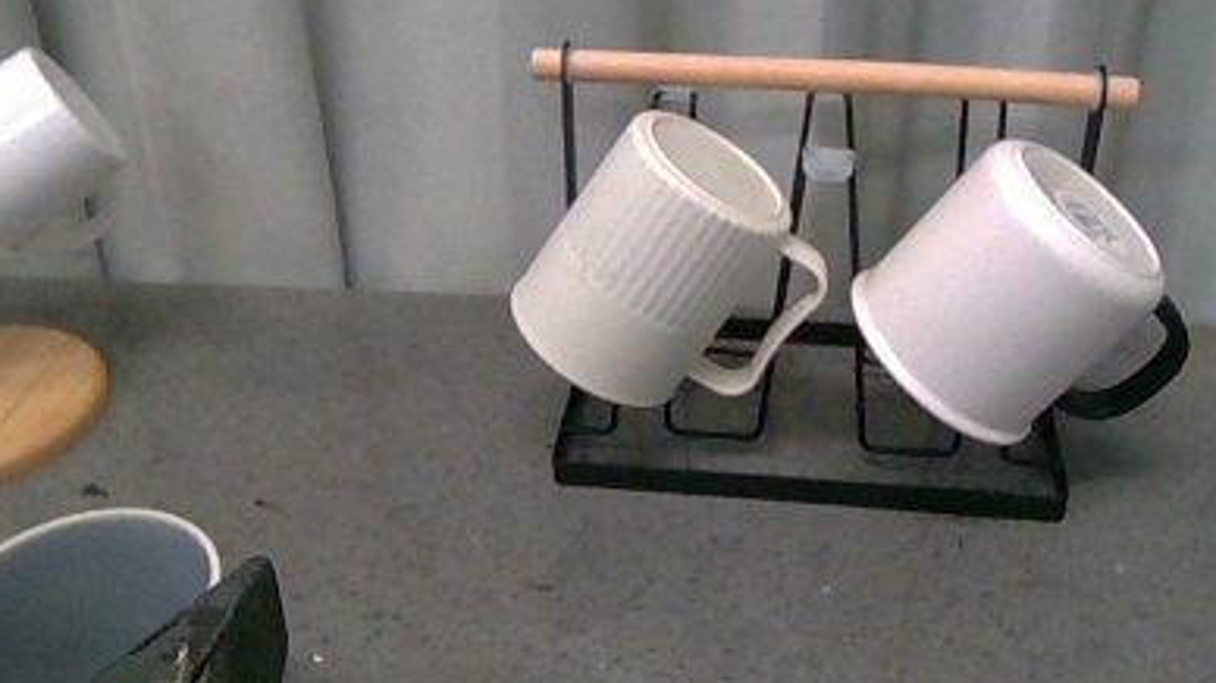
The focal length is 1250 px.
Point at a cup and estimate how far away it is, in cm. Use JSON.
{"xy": [644, 267], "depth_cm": 47.7}
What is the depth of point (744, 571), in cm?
51.1
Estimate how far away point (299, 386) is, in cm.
62.8
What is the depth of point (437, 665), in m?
0.47
